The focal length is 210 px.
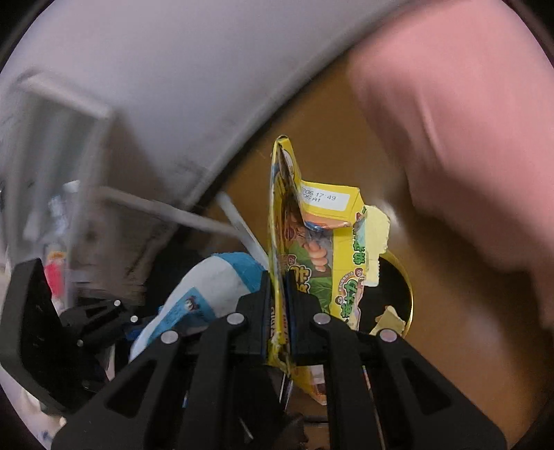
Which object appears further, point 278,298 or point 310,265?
point 310,265

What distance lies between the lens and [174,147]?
2.386 feet

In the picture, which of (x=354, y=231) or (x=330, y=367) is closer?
(x=330, y=367)

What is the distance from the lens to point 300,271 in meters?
0.124

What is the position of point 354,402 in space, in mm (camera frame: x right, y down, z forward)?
(20, 45, 38)

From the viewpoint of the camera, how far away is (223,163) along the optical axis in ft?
3.008

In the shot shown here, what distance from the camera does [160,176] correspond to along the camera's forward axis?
77.8 centimetres

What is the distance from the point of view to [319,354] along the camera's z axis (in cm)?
6.4

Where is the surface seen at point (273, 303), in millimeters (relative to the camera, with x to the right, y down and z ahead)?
(-2, 35, 95)

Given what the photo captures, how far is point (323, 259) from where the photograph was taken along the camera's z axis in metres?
0.124

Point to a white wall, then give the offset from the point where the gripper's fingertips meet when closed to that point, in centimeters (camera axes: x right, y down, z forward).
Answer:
(173,86), offset (-34.8, -50.6, 40.1)

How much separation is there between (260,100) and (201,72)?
0.306 metres

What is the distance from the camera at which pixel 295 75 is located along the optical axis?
752 mm

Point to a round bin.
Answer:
[402, 294]

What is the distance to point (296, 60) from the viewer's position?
69.8 centimetres

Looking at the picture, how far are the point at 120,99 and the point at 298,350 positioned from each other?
76.8 cm

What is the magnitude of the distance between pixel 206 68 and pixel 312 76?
478mm

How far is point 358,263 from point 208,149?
87.0cm

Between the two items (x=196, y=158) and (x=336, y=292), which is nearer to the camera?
(x=336, y=292)

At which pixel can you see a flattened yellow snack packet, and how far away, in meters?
(311, 249), 0.126 meters
